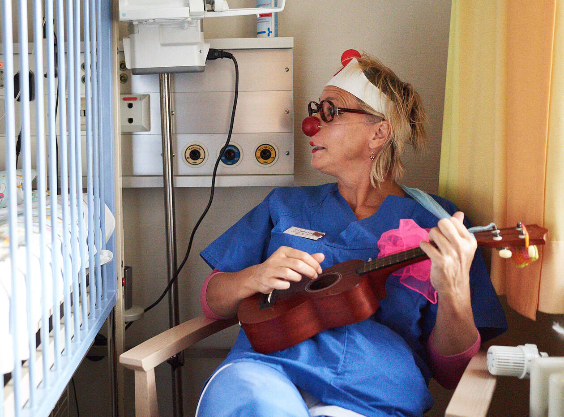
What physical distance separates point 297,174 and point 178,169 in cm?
45

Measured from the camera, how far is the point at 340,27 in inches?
67.5

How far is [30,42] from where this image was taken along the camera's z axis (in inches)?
65.4

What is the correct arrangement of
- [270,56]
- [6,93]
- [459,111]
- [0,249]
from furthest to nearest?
[270,56], [459,111], [0,249], [6,93]

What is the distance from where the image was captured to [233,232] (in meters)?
1.39

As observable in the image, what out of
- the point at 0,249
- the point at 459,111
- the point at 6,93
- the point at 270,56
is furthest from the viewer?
the point at 270,56

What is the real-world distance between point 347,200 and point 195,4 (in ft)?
2.37

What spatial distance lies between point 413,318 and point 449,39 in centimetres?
91

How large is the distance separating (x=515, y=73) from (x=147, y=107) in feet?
3.83

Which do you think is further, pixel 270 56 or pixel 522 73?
pixel 270 56

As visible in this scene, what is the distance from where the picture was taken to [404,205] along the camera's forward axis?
51.1 inches

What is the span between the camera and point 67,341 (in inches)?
37.4

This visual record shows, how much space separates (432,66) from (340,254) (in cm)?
90

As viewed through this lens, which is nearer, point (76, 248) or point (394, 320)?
point (76, 248)

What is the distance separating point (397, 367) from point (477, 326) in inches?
9.4

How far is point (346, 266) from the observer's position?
1.17 metres

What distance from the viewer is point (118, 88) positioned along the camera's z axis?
1.39 meters

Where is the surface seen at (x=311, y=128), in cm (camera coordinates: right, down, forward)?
(9, -24, 140)

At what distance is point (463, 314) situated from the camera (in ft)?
3.43

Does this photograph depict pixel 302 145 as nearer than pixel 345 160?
No

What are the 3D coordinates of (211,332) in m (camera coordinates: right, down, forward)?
(-0.20, 0.35, 1.30)

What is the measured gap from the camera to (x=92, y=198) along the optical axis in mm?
1128

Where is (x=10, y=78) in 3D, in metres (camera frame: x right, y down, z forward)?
(-0.40, -0.19, 0.67)
